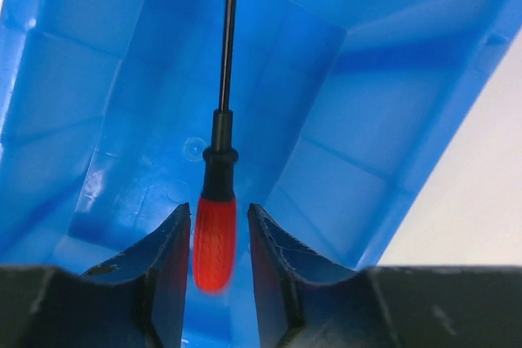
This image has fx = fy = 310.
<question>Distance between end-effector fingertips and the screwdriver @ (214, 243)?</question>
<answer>about 1.6 cm</answer>
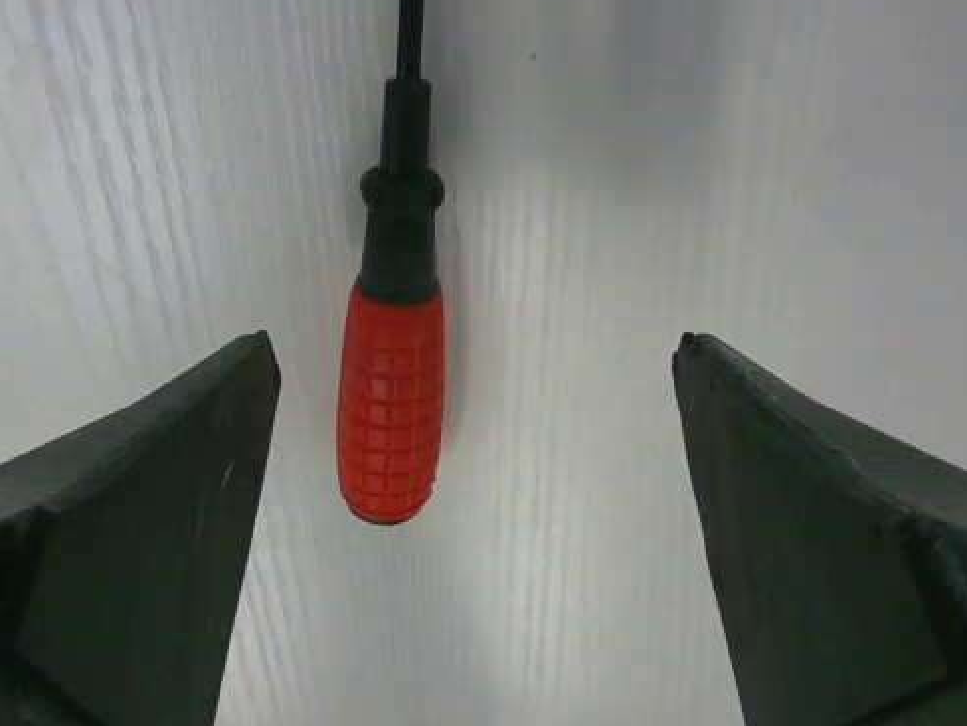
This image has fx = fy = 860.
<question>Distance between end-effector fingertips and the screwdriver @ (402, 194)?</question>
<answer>about 3.9 cm</answer>
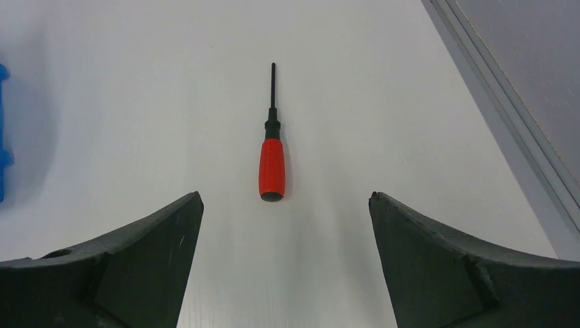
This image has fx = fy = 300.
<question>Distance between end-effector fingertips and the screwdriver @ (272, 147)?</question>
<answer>about 12.3 cm</answer>
